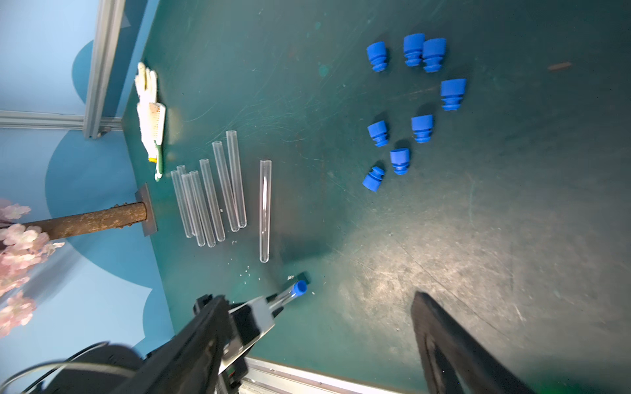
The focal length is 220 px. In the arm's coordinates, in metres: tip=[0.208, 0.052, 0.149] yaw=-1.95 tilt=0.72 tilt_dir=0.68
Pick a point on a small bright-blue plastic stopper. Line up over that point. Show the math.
Small bright-blue plastic stopper: at (399, 155)
Where the gripper would land: (410, 225)
Gap right in the image ~ -0.009 m
Gap up in the image ~ 0.061 m
Image right, in the arm's axes = (cos(yaw), sin(yaw)) = (cos(-1.95), sin(-1.95)) = (-0.370, -0.929)
Image up, in the arm's axes = (-sin(yaw), cos(yaw)) = (0.929, -0.370)
Move = gap right * image right + gap up * image up = -0.009 * (-0.370, -0.929) + 0.061 * (0.929, -0.370) = (0.060, -0.014) m
Target = tip + move = (0.208, 0.052) + (0.060, -0.014) = (0.268, 0.038) m
Distance to move = sqrt(0.060**2 + (-0.014)**2) = 0.062 m
Already lined up (within 0.02 m)? 0.062 >= 0.02, so no
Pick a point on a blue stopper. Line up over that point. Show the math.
Blue stopper: at (434, 47)
Where the gripper would land: (410, 225)
Gap right in the image ~ 0.013 m
Gap up in the image ~ 0.138 m
Image right, in the arm's axes = (cos(yaw), sin(yaw)) = (cos(-1.95), sin(-1.95)) = (-0.370, -0.929)
Image up, in the arm's axes = (-sin(yaw), cos(yaw)) = (0.929, -0.370)
Move = gap right * image right + gap up * image up = 0.013 * (-0.370, -0.929) + 0.138 * (0.929, -0.370) = (0.123, -0.063) m
Target = tip + move = (0.208, 0.052) + (0.123, -0.063) = (0.331, -0.011) m
Distance to move = sqrt(0.123**2 + (-0.063)**2) = 0.138 m
Already lined up (within 0.02 m)? 0.138 >= 0.02, so no
